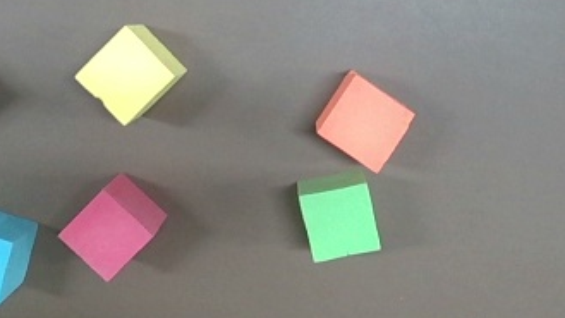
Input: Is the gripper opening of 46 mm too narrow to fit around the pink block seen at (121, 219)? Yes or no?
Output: yes
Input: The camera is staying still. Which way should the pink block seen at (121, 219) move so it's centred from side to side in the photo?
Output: right
